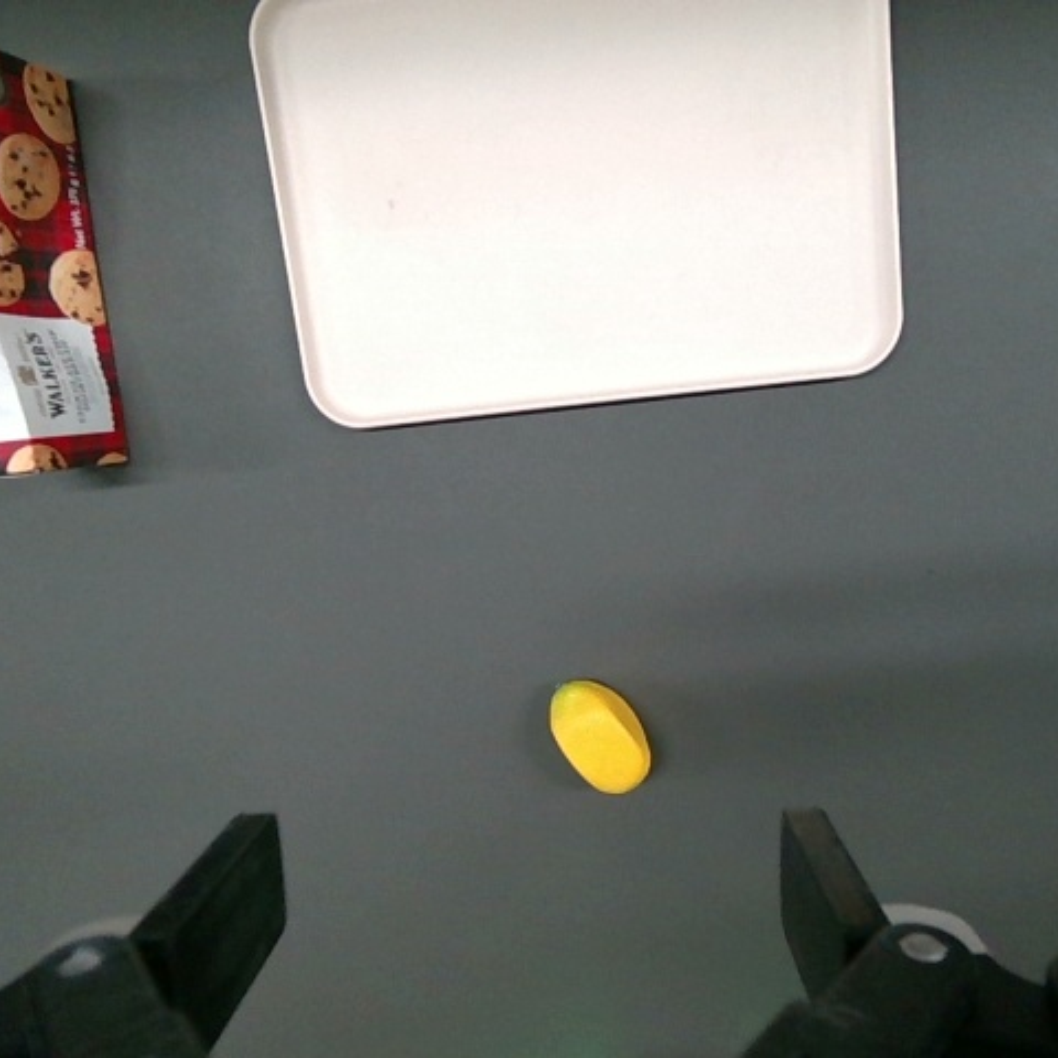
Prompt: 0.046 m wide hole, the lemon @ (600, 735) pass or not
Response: No.

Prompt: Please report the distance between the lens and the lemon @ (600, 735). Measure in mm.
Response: 564 mm.

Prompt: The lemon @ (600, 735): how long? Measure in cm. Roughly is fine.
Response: 8 cm.

